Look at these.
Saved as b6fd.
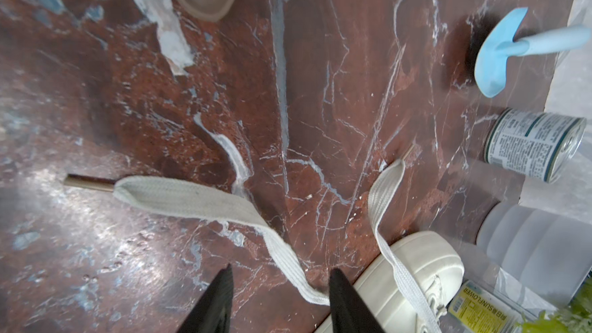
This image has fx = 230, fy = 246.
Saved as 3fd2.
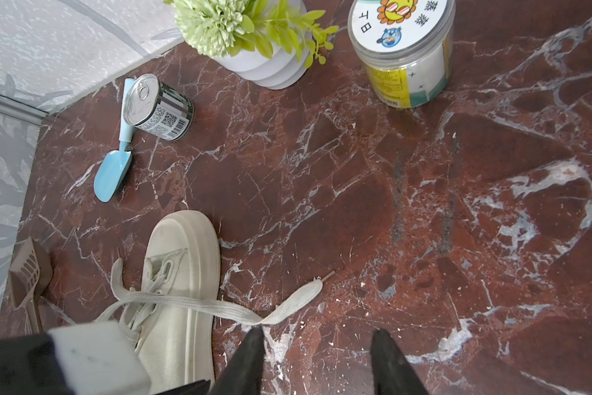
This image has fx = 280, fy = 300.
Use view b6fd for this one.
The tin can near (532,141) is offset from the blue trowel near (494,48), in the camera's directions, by 98 mm right, 76 mm down and 57 mm forward.
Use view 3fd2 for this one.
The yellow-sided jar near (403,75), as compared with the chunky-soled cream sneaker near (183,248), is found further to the right in the image.
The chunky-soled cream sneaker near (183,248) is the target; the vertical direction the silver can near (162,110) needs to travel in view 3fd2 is down.
